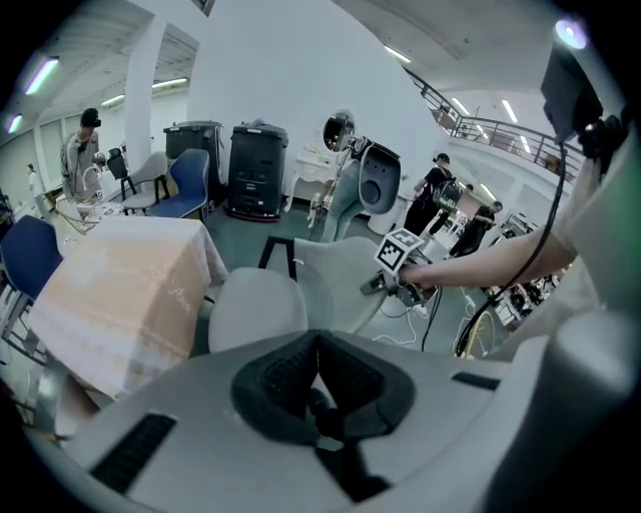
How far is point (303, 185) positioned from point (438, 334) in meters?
2.46

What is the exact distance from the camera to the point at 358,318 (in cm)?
39.7

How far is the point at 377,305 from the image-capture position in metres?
0.37

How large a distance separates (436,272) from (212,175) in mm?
2185

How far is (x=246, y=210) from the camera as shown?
1.63m

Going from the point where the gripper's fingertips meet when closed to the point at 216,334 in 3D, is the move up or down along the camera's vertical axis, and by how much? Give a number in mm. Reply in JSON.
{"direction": "down", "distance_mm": 209}

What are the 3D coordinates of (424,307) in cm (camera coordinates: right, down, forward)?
(116.3, 54.5, 141.3)

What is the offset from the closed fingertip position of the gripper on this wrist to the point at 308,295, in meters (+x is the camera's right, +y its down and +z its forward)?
(-0.048, 0.117, 0.559)

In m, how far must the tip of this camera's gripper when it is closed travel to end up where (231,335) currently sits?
0.50

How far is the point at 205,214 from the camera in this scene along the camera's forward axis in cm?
148.5

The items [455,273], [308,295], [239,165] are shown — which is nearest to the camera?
[455,273]

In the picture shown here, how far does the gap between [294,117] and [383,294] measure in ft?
7.50

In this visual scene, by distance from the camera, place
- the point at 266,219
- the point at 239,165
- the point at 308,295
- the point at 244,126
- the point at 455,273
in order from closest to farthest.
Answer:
1. the point at 455,273
2. the point at 308,295
3. the point at 244,126
4. the point at 239,165
5. the point at 266,219

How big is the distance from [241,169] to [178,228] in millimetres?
1240

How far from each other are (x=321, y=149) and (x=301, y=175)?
21.33 inches

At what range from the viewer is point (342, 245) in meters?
0.55

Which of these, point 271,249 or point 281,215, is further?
point 281,215

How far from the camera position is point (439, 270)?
0.849 feet

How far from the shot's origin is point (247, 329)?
48.0cm

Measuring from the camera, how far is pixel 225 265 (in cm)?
116.0

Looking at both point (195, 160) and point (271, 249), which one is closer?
point (271, 249)

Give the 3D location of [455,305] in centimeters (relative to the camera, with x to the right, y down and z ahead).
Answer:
(188.0, 65.5, 159.8)

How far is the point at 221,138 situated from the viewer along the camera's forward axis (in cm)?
145.4

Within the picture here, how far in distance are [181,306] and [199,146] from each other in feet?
5.51

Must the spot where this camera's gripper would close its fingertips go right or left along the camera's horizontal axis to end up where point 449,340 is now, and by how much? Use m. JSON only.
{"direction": "right", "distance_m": 1.354}

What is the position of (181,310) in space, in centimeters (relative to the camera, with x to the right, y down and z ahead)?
(-44.7, 17.4, 38.3)

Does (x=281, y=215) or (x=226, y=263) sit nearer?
(x=226, y=263)
